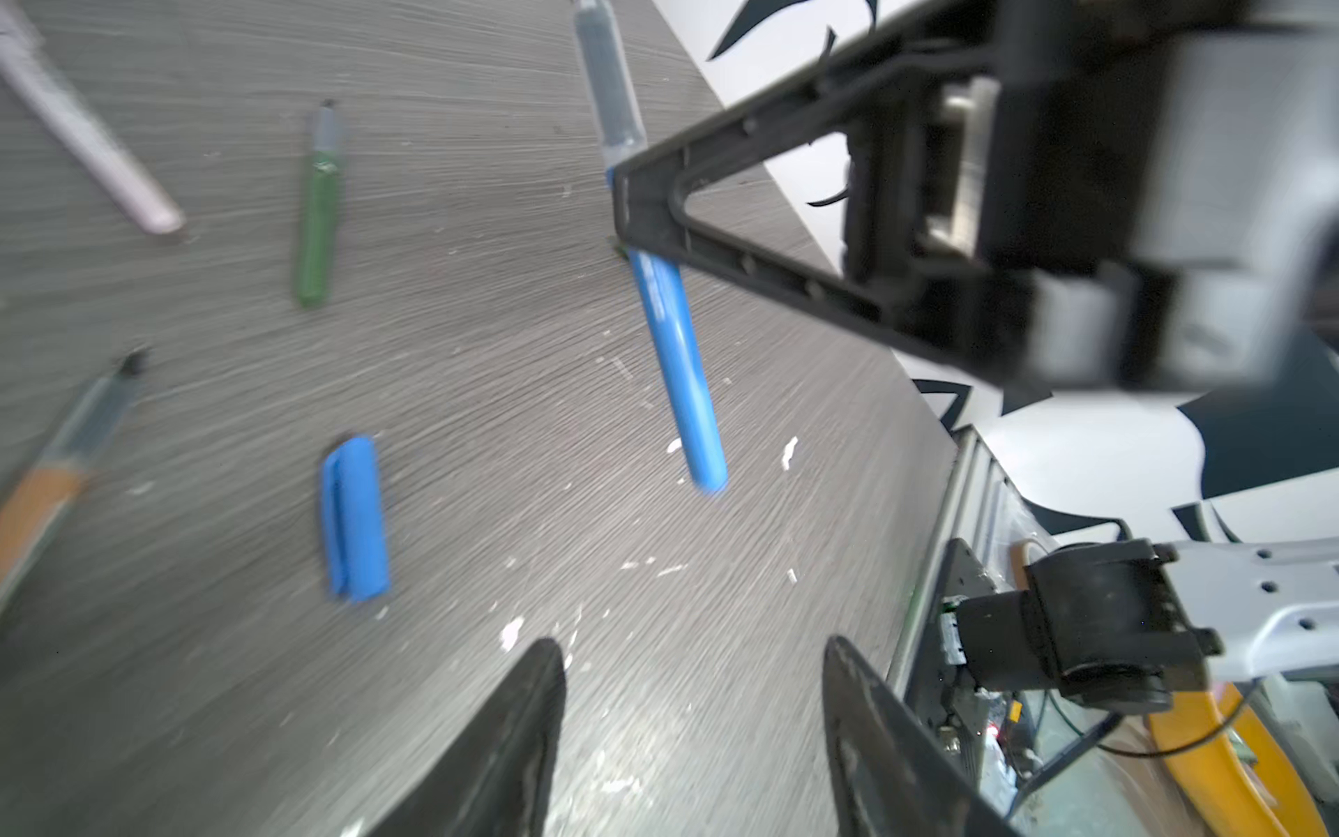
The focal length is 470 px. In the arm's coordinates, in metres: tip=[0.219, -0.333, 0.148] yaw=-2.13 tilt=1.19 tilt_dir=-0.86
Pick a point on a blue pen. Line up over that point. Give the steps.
Blue pen: at (657, 280)
Spot straight below the gripper: (481, 713)
Error right in the image: about -0.020 m (measured parallel to the ground, though from here the point appears right of the landing spot)
Error up in the image: about 0.079 m
Image right, in the arm's axes = (cos(yaw), sin(yaw)) = (cos(-2.13), sin(-2.13)) = (-0.531, -0.848)
Image up, in the arm's axes = (-sin(yaw), cos(yaw)) = (0.848, -0.531)
Move = error right * image right + error up * image up = -0.020 * (-0.531, -0.848) + 0.079 * (0.848, -0.531) = (0.078, -0.025) m
New position = tip + move = (0.219, -0.333) + (0.078, -0.025) = (0.297, -0.358) m
Distance to move = sqrt(0.078^2 + (-0.025)^2) = 0.082 m
Already lined up (within 0.02 m)? 0.082 >= 0.02, so no
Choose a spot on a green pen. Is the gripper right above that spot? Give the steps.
Green pen: at (323, 167)
Spot straight below the gripper: (481, 713)
Error right in the image: about -0.135 m
Error up in the image: about 0.214 m
Image right, in the arm's axes = (cos(yaw), sin(yaw)) = (cos(-2.13), sin(-2.13)) = (-0.531, -0.848)
Image up, in the arm's axes = (-sin(yaw), cos(yaw)) = (0.848, -0.531)
Move = error right * image right + error up * image up = -0.135 * (-0.531, -0.848) + 0.214 * (0.848, -0.531) = (0.253, 0.001) m
New position = tip + move = (0.219, -0.333) + (0.253, 0.001) = (0.472, -0.332) m
Distance to move = sqrt(0.253^2 + 0.001^2) = 0.253 m
Lined up (within 0.02 m)? 0.253 >= 0.02, so no
